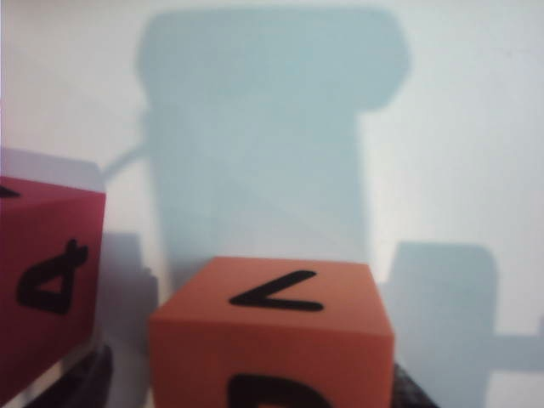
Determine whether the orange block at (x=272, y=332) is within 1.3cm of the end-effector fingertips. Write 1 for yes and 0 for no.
0

